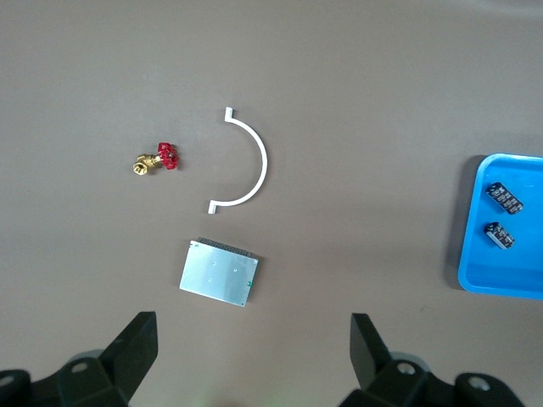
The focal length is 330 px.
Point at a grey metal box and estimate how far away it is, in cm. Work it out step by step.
Location: (218, 273)
Edges: (185, 261), (253, 281)
Size in the image = √((253 − 185)² + (281 − 261)²) = 71 px
True size ≈ 13.2 cm
Distance from the camera = focal length × true size ÷ size in the image = 330 × 13.2 ÷ 71 = 61.4 cm
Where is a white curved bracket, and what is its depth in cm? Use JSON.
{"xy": [264, 160], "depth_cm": 60.8}
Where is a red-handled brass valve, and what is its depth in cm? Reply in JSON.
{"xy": [157, 159], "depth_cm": 59.6}
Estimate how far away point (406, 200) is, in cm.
62.9
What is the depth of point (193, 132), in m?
0.618
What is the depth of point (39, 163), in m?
0.631
